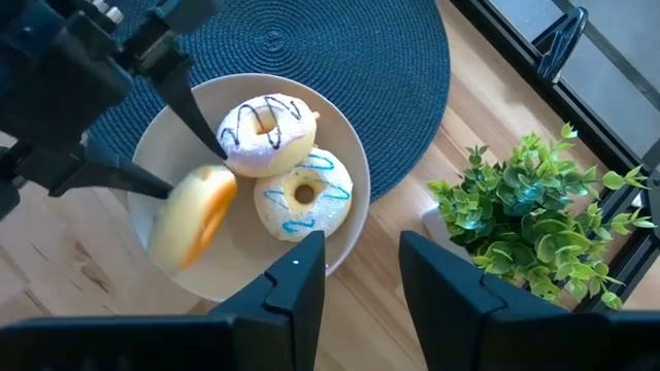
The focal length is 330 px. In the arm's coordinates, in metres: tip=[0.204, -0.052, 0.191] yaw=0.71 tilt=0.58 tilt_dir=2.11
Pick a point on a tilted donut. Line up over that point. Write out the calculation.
Tilted donut: at (191, 215)
Spot straight below the gripper: (321, 254)
Offset right in the picture: about -0.093 m
Offset up in the picture: about 0.023 m
Picture right, in the arm's axes = (cos(yaw), sin(yaw)) = (cos(0.71), sin(0.71)) = (0.758, 0.652)
Picture up, in the arm's axes = (-sin(yaw), cos(yaw)) = (-0.652, 0.758)
Move = offset right * picture right + offset up * picture up = -0.093 * (0.758, 0.652) + 0.023 * (-0.652, 0.758) = (-0.085, -0.043) m
Target = tip + move = (0.204, -0.052) + (-0.085, -0.043) = (0.119, -0.095) m
Length of the move = sqrt((-0.085)^2 + (-0.043)^2) = 0.095 m
Lined up before moving (within 0.02 m)? 0.095 >= 0.02, so no
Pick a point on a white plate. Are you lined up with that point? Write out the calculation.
White plate: at (345, 232)
Spot straight below the gripper: (321, 254)
Offset right in the picture: about 0.019 m
Offset up in the picture: about 0.019 m
Picture right, in the arm's axes = (cos(yaw), sin(yaw)) = (cos(0.71), sin(0.71)) = (0.758, 0.652)
Picture up, in the arm's axes = (-sin(yaw), cos(yaw)) = (-0.652, 0.758)
Move = offset right * picture right + offset up * picture up = 0.019 * (0.758, 0.652) + 0.019 * (-0.652, 0.758) = (0.002, 0.027) m
Target = tip + move = (0.204, -0.052) + (0.002, 0.027) = (0.206, -0.025) m
Length of the move = sqrt(0.002^2 + 0.027^2) = 0.027 m
Lined up (within 0.02 m)? 0.027 >= 0.02, so no
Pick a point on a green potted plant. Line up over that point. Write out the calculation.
Green potted plant: at (526, 215)
Spot straight below the gripper: (321, 254)
Offset right in the picture: about 0.120 m
Offset up in the picture: about 0.022 m
Picture right, in the arm's axes = (cos(yaw), sin(yaw)) = (cos(0.71), sin(0.71)) = (0.758, 0.652)
Picture up, in the arm's axes = (-sin(yaw), cos(yaw)) = (-0.652, 0.758)
Move = offset right * picture right + offset up * picture up = 0.120 * (0.758, 0.652) + 0.022 * (-0.652, 0.758) = (0.077, 0.095) m
Target = tip + move = (0.204, -0.052) + (0.077, 0.095) = (0.281, 0.043) m
Length of the move = sqrt(0.077^2 + 0.095^2) = 0.122 m
Lined up before moving (within 0.02 m)? 0.122 >= 0.02, so no
